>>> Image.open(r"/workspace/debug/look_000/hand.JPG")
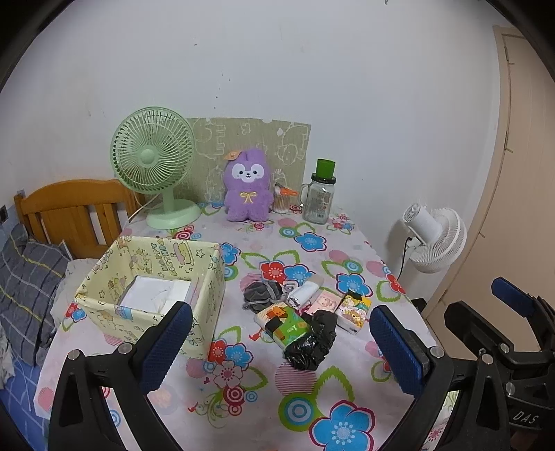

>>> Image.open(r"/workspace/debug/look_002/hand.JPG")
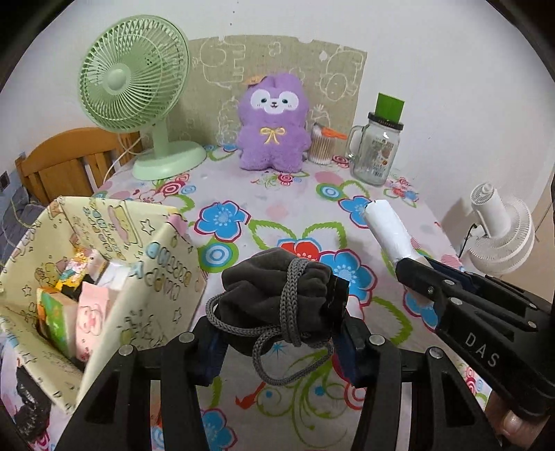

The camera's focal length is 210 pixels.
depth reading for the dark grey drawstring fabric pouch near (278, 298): 9 centimeters.
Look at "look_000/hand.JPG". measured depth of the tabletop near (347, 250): 53 centimeters.
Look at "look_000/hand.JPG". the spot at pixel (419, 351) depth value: 6 centimeters.
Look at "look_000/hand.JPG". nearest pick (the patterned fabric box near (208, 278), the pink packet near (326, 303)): The patterned fabric box.
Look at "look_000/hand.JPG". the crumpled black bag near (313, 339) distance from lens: 27 centimeters.
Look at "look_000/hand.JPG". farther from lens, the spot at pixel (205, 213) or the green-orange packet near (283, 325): The spot at pixel (205, 213).
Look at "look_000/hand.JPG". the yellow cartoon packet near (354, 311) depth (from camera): 32 centimeters.
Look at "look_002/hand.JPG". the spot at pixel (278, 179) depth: 37 centimeters.
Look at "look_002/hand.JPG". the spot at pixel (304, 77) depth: 36 centimeters.
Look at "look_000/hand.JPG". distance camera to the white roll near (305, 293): 36 centimeters.
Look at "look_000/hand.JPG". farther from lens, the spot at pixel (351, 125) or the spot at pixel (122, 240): The spot at pixel (351, 125).
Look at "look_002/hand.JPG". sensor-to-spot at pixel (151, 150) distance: 40 centimeters.
